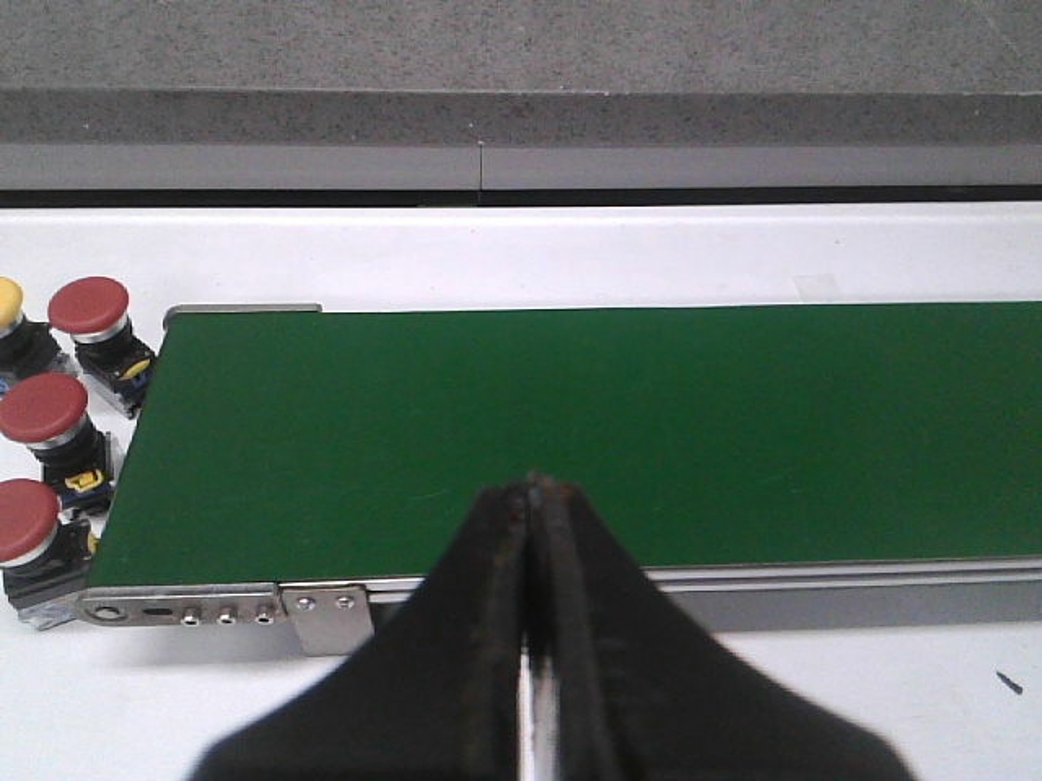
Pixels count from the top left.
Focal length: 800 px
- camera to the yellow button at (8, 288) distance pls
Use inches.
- 16.0 inches
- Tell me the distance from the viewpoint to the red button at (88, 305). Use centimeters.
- 40.3 centimeters
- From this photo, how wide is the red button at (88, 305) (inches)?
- 1.5 inches
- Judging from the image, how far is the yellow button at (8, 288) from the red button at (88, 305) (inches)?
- 1.7 inches
